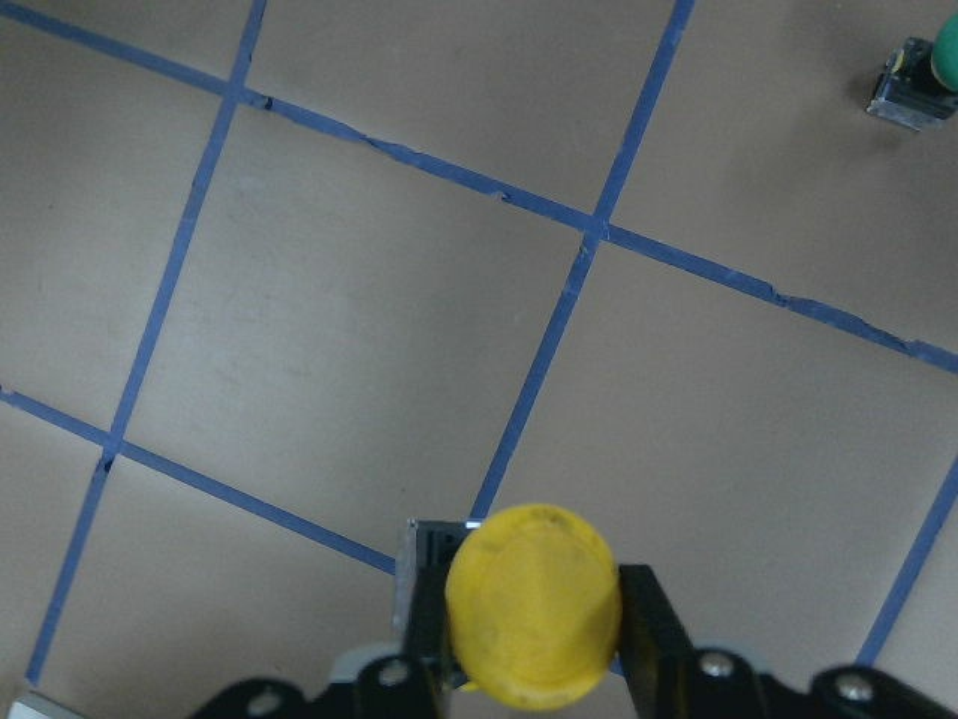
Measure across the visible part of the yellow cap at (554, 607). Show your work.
Real size ≈ 3.5 cm
Edges: (448, 607), (620, 607)
Size in pixels = 620 - 448 = 172 px
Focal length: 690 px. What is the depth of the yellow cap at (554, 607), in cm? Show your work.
Depth = focal length * real size / size in pixels = 690 * 3.5 / 172 = 14.0 cm
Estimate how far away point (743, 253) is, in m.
0.398
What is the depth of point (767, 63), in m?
0.389
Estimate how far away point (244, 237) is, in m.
0.436
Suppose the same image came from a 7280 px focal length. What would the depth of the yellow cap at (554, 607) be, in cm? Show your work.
Depth = focal length * real size / size in pixels = 7280 * 3.5 / 172 = 148.1 cm
